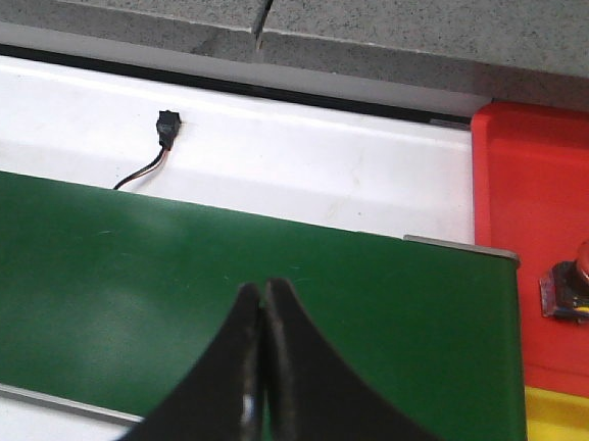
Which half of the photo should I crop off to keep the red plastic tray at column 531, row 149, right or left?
left
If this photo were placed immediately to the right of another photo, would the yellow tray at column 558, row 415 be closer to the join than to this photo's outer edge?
no
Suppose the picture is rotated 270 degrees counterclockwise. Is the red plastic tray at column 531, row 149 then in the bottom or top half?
bottom
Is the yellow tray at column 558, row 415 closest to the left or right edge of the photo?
right
